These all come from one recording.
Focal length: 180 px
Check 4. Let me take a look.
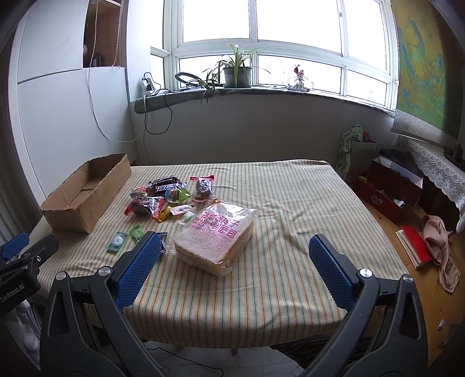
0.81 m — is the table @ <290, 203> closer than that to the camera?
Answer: yep
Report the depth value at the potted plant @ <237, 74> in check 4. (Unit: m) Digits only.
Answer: 0.713
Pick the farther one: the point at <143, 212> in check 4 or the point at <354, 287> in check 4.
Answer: point at <143, 212> in check 4
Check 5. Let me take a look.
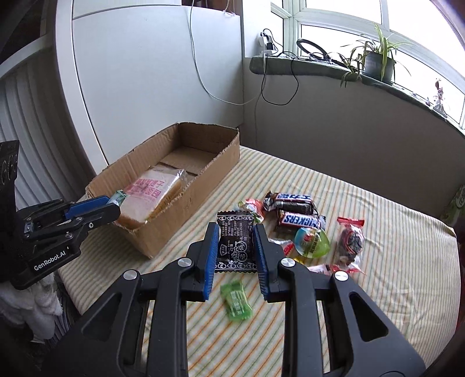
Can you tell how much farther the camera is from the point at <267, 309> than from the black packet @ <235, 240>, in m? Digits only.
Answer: 0.042
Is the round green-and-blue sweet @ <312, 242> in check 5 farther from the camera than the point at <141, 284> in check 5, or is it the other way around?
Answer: round green-and-blue sweet @ <312, 242> in check 5
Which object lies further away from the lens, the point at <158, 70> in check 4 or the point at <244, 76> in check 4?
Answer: point at <158, 70> in check 4
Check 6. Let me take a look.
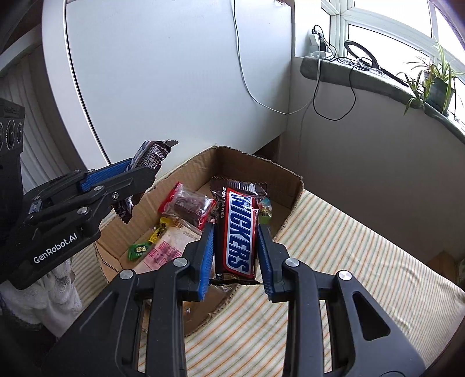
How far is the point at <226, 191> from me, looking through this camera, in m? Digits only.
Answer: 0.118
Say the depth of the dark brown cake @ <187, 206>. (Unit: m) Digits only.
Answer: 0.242
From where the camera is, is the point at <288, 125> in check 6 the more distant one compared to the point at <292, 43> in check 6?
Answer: yep
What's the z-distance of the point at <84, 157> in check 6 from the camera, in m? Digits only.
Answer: 0.210
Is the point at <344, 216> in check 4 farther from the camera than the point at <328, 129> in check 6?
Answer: nope
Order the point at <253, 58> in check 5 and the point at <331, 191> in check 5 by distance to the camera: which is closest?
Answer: point at <331, 191> in check 5
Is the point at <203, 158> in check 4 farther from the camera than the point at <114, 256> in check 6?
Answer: yep
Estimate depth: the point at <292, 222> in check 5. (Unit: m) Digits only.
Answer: 0.224
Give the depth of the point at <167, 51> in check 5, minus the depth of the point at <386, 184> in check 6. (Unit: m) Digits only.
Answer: -0.109
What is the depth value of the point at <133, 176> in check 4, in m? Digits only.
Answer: 0.449
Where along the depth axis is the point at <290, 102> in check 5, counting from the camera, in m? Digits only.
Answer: 0.629
